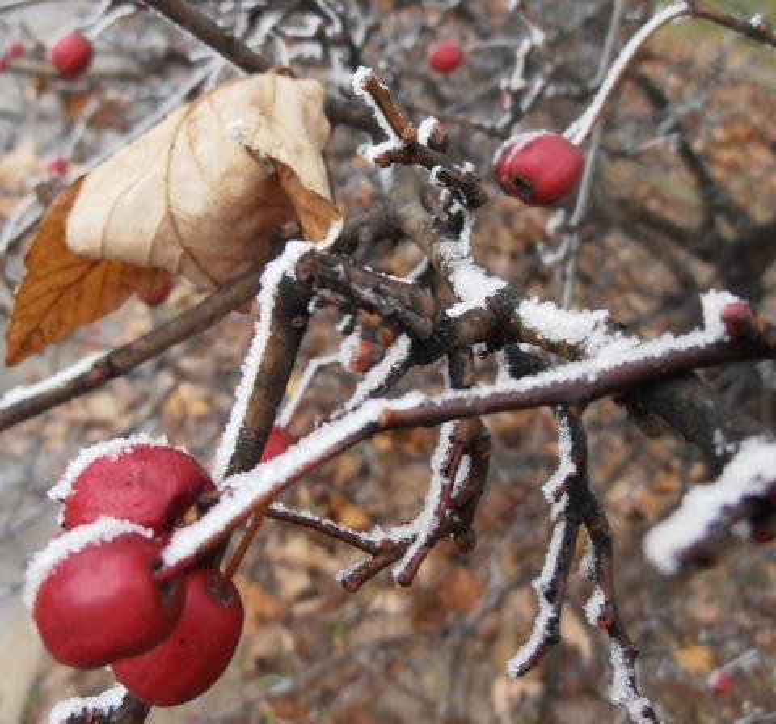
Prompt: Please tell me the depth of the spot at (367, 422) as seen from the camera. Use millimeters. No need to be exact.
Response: 99 millimetres

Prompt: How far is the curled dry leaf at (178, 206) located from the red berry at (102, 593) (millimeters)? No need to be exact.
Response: 68 millimetres

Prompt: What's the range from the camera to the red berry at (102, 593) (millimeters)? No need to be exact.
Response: 105 millimetres

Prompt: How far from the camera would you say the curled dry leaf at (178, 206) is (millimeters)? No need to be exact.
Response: 162 millimetres

